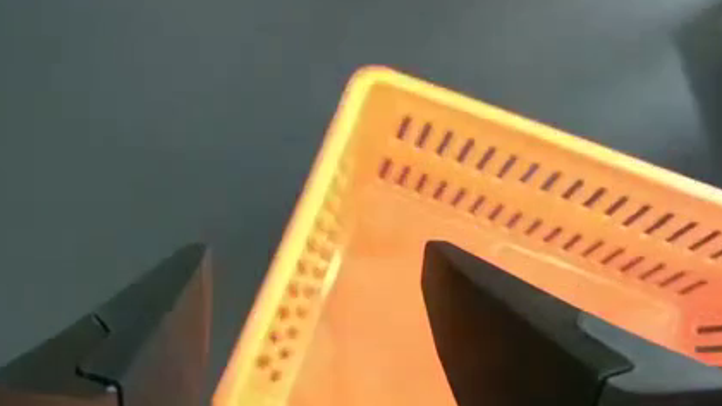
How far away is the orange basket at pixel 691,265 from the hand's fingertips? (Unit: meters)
0.144 meters
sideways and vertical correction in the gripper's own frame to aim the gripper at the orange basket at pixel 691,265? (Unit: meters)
right: 0.124 meters / down: 0.034 meters
